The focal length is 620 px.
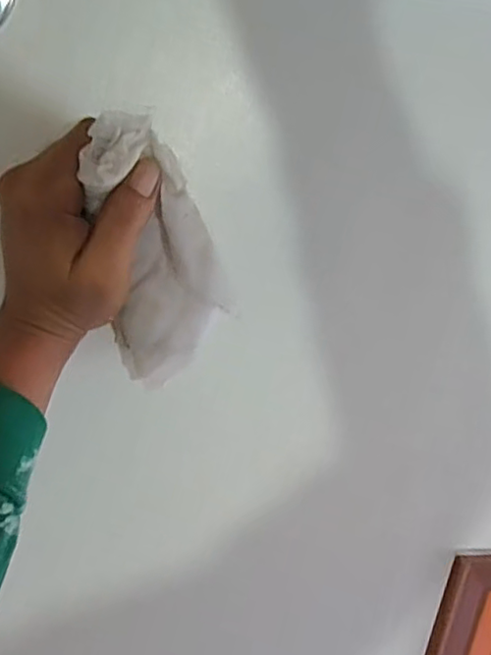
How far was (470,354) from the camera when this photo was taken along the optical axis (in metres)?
0.495

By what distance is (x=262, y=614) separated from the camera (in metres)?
0.548

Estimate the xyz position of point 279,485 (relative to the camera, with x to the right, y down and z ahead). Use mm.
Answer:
(28, 132, 513)

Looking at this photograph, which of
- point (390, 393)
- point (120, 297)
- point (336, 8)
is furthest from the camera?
point (390, 393)

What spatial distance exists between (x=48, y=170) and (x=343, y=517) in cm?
36.6

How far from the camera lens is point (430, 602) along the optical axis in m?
0.554

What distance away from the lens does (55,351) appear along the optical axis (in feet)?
1.145

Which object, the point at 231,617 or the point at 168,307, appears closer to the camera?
the point at 168,307

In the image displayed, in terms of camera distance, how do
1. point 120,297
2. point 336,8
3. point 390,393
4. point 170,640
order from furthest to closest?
point 170,640 → point 390,393 → point 336,8 → point 120,297

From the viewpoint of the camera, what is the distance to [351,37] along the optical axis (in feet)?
1.292

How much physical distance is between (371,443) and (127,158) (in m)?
0.310

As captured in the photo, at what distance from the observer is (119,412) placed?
46.6cm

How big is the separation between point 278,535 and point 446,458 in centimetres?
15.3

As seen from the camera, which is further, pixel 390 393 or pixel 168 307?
pixel 390 393

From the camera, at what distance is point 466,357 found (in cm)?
49.6

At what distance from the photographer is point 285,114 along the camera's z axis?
1.348ft

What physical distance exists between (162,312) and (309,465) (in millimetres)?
221

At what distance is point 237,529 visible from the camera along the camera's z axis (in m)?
0.520

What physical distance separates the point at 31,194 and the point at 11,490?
15.3 centimetres

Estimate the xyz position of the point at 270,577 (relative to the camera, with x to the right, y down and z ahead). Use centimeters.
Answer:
(2.2, 22.1, 53.5)

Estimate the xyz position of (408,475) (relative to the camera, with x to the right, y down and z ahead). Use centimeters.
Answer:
(13.3, 12.3, 51.4)

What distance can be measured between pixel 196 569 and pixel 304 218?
31.0 cm

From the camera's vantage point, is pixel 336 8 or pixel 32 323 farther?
pixel 336 8
